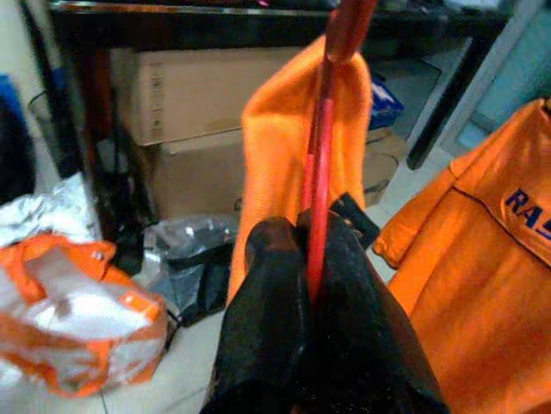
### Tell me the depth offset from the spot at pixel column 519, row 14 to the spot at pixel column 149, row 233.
-266 mm

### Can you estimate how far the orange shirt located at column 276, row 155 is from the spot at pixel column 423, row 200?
486 mm

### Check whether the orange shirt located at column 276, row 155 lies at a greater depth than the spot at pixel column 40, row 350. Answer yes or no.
No

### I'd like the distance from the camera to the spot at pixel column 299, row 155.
134 mm

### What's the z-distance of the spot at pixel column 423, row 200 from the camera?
553 mm

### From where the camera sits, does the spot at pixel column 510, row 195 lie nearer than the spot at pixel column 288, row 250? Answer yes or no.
No

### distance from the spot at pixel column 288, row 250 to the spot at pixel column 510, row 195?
452 mm

